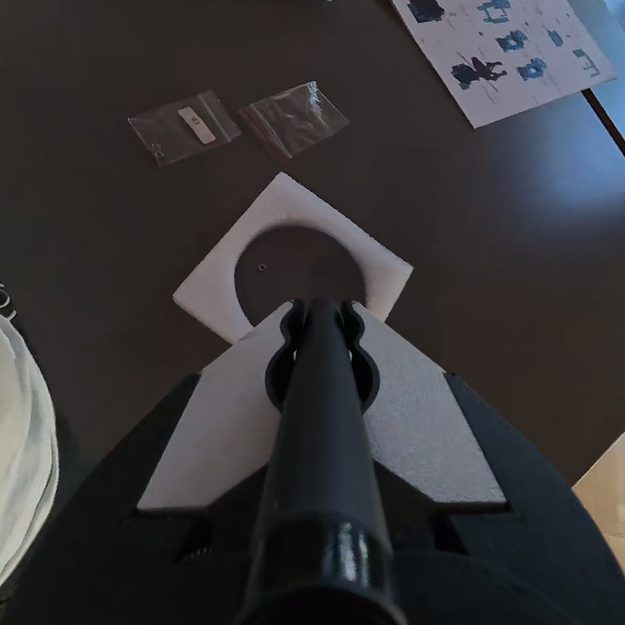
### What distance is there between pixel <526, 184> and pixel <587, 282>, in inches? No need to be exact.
4

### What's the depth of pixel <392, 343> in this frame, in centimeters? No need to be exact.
10

